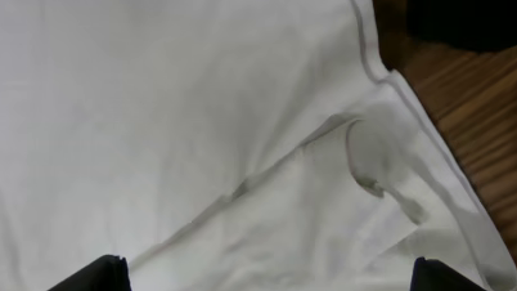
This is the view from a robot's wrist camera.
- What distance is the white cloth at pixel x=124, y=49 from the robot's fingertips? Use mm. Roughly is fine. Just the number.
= 168
